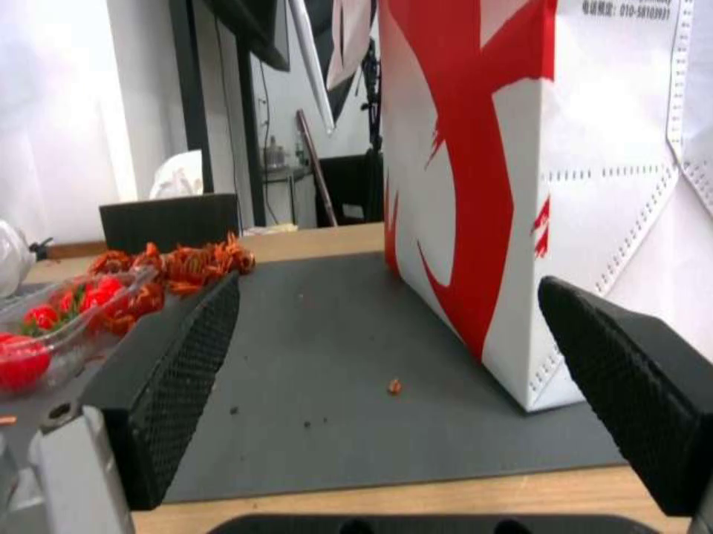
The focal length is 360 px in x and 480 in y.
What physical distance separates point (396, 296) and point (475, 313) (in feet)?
0.461

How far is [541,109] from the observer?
6.81 inches

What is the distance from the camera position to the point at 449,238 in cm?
26.1

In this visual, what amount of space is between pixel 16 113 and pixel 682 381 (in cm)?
100.3

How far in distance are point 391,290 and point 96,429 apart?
1.103ft

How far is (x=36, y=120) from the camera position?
0.706 metres

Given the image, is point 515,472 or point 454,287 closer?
point 515,472

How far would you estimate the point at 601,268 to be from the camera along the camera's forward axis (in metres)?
0.194

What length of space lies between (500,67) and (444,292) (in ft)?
0.427

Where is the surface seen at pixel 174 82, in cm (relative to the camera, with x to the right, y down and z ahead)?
(-48.7, -36.4, 94.3)

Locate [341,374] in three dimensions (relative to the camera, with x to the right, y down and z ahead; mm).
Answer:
(-12, 58, 257)

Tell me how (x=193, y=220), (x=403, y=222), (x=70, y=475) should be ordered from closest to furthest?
1. (x=70, y=475)
2. (x=403, y=222)
3. (x=193, y=220)

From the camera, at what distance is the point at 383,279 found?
0.426 m

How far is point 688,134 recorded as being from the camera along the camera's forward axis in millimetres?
199

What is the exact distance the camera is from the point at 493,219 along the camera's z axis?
0.211 m

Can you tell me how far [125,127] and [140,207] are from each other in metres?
0.189

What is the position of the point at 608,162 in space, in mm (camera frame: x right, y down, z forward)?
(131, -41, 187)

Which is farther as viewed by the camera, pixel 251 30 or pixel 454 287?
pixel 251 30

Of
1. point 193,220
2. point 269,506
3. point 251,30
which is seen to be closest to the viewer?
point 269,506

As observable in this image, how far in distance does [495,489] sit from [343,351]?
14.4 cm

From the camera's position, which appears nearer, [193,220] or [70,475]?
[70,475]

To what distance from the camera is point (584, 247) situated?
18.9 centimetres

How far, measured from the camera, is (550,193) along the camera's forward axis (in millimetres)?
180
